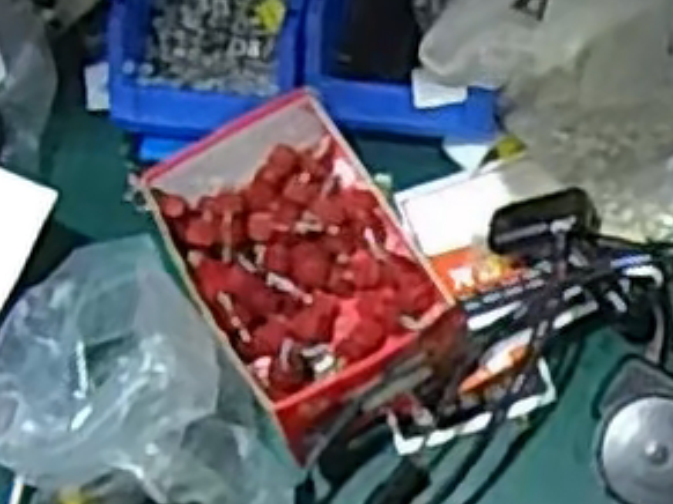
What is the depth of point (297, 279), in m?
0.786
